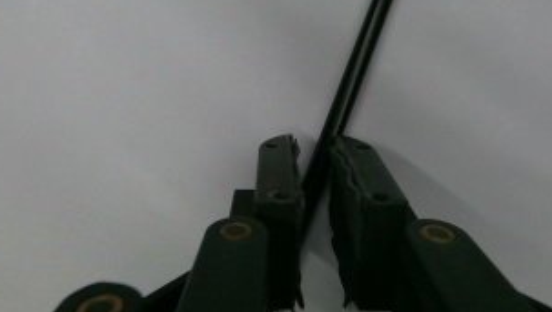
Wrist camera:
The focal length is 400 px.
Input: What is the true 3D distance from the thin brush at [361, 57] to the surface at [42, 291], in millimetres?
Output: 111 mm
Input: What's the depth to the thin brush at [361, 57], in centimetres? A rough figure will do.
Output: 11 cm
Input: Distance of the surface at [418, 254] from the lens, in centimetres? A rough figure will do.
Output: 6 cm
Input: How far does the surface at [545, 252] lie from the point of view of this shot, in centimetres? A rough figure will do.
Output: 10 cm
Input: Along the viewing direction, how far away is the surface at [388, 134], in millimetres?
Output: 109 mm
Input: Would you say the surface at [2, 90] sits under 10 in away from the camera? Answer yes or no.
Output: Yes
